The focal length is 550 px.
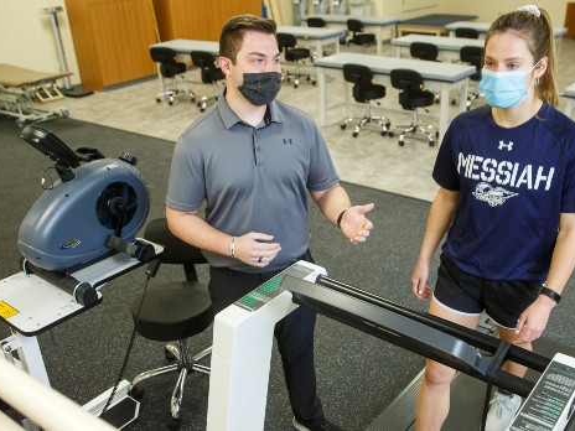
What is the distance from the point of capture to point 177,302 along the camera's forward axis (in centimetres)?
235

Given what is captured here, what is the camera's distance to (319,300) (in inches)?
41.3

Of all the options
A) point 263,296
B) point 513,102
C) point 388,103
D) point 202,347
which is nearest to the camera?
point 263,296

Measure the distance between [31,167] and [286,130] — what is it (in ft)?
14.8

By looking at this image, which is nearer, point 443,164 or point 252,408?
point 252,408

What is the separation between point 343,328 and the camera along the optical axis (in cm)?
296

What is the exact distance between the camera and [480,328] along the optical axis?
7.31 ft

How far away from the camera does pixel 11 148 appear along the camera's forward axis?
20.4ft

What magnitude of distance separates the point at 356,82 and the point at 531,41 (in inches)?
171

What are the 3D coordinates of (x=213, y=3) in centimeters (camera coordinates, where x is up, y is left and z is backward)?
(364, 126, -954)

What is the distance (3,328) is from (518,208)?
2824 mm

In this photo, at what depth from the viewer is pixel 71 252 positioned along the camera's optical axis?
1840mm

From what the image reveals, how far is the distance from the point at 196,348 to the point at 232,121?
1508mm

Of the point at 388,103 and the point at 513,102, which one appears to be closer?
the point at 513,102

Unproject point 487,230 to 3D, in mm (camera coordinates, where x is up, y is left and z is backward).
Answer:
(-48, -615, -1664)

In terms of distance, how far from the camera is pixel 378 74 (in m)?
5.82

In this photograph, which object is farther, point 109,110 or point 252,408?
point 109,110

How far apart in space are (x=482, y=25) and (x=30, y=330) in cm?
807

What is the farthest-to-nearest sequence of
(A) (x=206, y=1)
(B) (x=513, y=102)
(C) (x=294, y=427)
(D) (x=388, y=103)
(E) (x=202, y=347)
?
1. (A) (x=206, y=1)
2. (D) (x=388, y=103)
3. (E) (x=202, y=347)
4. (C) (x=294, y=427)
5. (B) (x=513, y=102)

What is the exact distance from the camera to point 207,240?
1.81 m

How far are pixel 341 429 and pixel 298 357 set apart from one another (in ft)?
1.58

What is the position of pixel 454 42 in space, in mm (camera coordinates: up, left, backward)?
(2229, -2150, -7003)

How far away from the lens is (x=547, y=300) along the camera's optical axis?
1.56 metres
